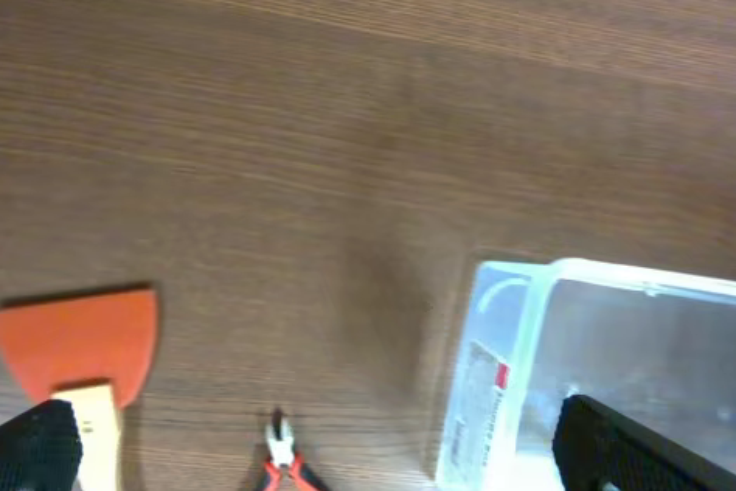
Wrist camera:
Is a small leftward camera yaw a good way to centre the wooden handle near (97, 415)?
[A] yes
[B] no

[A] yes

Swinging the camera left or right would put the wooden handle near (97, 415) farther from the centre of view. Which is it?
[A] left
[B] right

[B] right

